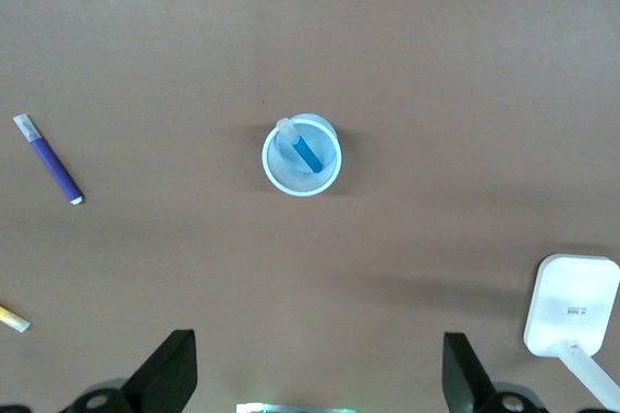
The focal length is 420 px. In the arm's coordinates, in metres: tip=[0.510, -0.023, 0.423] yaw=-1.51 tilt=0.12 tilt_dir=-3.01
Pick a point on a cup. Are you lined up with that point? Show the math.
Cup: at (327, 177)
Where the gripper would land: (336, 172)
Gap right in the picture: about -0.012 m
Gap up in the picture: about -0.008 m
Picture right, in the arm's axes = (cos(yaw), sin(yaw)) = (cos(-1.51), sin(-1.51)) = (0.061, -0.998)
Picture up, in the arm's axes = (-sin(yaw), cos(yaw)) = (0.998, 0.061)
Move = gap right * picture right + gap up * picture up = -0.012 * (0.061, -0.998) + (-0.008) * (0.998, 0.061) = (-0.009, 0.011) m
Goal = tip + move = (0.510, -0.023) + (-0.009, 0.011) = (0.501, -0.012) m
Distance to move = sqrt((-0.009)^2 + 0.011^2) = 0.014 m
Lined up (within 0.02 m)? 0.014 < 0.02, so yes
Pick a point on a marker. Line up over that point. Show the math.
Marker: at (304, 152)
Where the gripper would land: (336, 172)
Gap right in the picture: about -0.041 m
Gap up in the picture: about 0.017 m
Picture right, in the arm's axes = (cos(yaw), sin(yaw)) = (cos(-1.51), sin(-1.51)) = (0.061, -0.998)
Picture up, in the arm's axes = (-sin(yaw), cos(yaw)) = (0.998, 0.061)
Move = gap right * picture right + gap up * picture up = -0.041 * (0.061, -0.998) + 0.017 * (0.998, 0.061) = (0.014, 0.042) m
Goal = tip + move = (0.510, -0.023) + (0.014, 0.042) = (0.524, 0.019) m
Distance to move = sqrt(0.014^2 + 0.042^2) = 0.044 m
Lined up before the move (within 0.02 m)? 0.044 >= 0.02, so no
